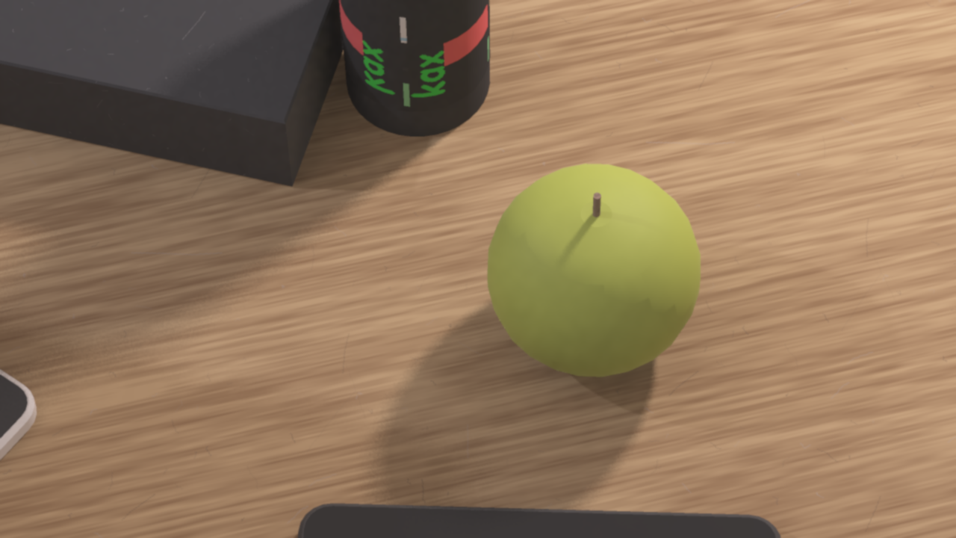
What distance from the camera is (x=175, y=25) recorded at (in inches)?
38.13

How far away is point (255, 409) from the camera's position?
3.041 feet

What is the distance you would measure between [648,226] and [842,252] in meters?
0.10

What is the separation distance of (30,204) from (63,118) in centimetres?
3.2

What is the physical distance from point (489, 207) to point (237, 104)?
3.75 inches

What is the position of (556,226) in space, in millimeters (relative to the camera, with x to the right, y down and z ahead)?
(25, -14, 890)

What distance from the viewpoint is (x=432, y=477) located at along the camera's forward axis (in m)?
0.91

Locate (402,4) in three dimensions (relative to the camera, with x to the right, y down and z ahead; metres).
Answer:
(-0.025, -0.088, 0.927)

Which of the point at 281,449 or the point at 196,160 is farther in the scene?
the point at 196,160

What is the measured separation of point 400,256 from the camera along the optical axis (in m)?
0.96

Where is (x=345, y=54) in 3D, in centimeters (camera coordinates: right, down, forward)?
(-4.7, -7.5, 97.9)

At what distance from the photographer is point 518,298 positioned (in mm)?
895

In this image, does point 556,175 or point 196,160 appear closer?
point 556,175

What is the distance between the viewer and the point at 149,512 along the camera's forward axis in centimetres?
90.6

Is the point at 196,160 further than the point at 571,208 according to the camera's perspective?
Yes

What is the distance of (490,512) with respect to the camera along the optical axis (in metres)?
0.90

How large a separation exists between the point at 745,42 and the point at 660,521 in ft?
0.67

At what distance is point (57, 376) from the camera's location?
93.5cm

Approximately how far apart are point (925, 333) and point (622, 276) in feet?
0.40

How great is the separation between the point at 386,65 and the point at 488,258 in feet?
0.28

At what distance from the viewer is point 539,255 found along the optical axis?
0.89 metres
